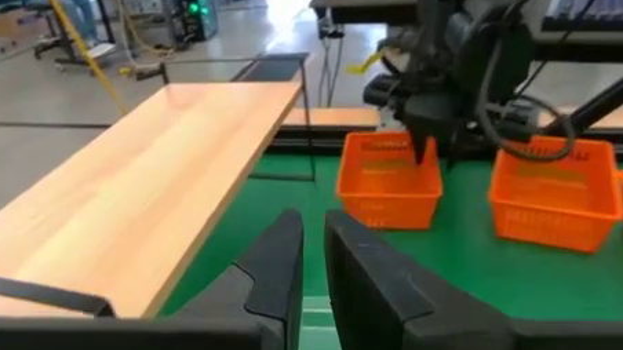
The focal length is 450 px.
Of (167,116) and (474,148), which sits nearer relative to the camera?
(167,116)

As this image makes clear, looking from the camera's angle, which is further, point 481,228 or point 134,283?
point 481,228

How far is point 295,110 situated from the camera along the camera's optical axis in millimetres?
818

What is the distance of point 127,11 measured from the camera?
14.190ft

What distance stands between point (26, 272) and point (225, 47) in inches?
155.41

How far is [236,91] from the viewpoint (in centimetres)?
55.7

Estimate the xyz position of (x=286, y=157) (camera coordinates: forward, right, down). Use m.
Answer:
(0.700, -0.042, -0.027)

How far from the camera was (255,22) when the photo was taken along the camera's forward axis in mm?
4546

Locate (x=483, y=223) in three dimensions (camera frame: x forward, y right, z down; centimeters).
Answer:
(52.8, 19.4, 5.5)

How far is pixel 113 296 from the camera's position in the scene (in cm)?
27.2

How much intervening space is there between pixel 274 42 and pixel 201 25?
3.086 ft

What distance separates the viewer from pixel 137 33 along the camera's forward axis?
4.33 metres

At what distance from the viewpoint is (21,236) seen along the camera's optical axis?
1.087 feet

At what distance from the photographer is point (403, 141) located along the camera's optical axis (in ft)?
1.99

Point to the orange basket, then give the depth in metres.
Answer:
(389, 181), 0.600 metres

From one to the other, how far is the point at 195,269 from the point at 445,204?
313 mm

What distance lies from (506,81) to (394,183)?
0.24 metres

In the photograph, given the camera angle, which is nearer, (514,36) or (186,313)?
(186,313)
